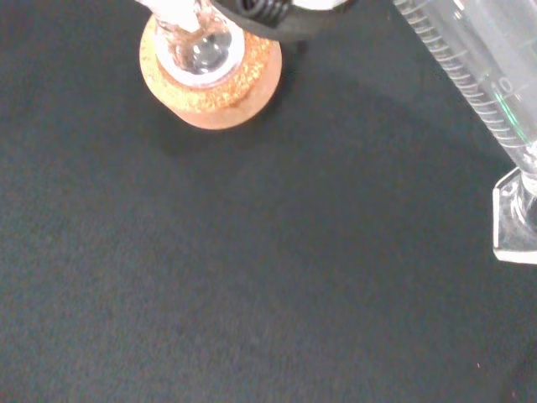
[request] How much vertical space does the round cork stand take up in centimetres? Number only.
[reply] 3.3
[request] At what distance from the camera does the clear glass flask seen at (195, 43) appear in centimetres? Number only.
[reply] 28.0
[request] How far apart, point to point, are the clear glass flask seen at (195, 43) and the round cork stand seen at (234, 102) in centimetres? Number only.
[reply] 3.8
